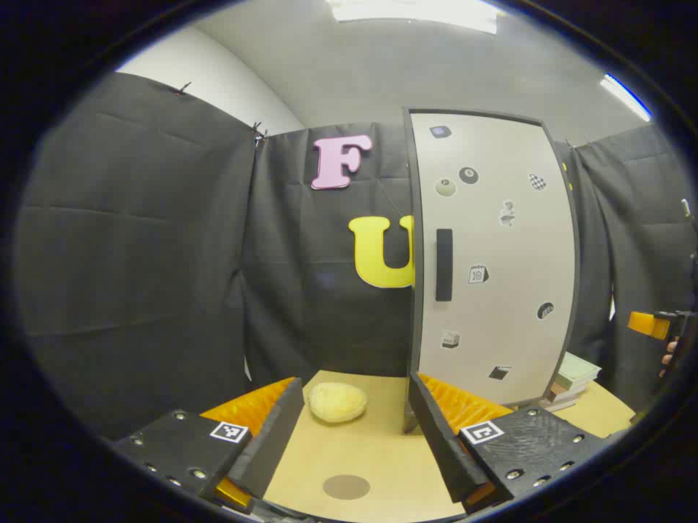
How far away does the surface at (275,201) sit from the point where this was shot? Report lengths in centimeters. Say it as you would aloud.
One hundred eight centimetres.
How far away does the surface at (358,163) sit from the point where this was shot? Report lengths in centimeters. Say it as you would aloud.
One hundred four centimetres.
How far away does the surface at (318,92) sit from the point where this was shot? Report lengths in centimeters. Say it as you would aloud.
Two hundred two centimetres.
How far away does the surface at (360,370) sit from the point where this was shot? Report lengths in centimeters. Say it as you would aloud.
Ninety-three centimetres.
How far away does the surface at (183,388) sit from the point where this was shot? Report lengths in centimeters. Say it as you would aloud.
Sixty-one centimetres.
How far away does the surface at (411,419) sit from the point where this was shot? Report lengths in centimeters. Say it as you would aloud.
Forty-nine centimetres.
Give me the depth of the surface at (320,349). Report lengths in centimeters. Say it as you would aloud.
Ninety-seven centimetres.
Could you work out the distance between the surface at (320,349) and the surface at (358,163)? Report lengths in centimeters. Say it as you would aloud.
One hundred one centimetres.
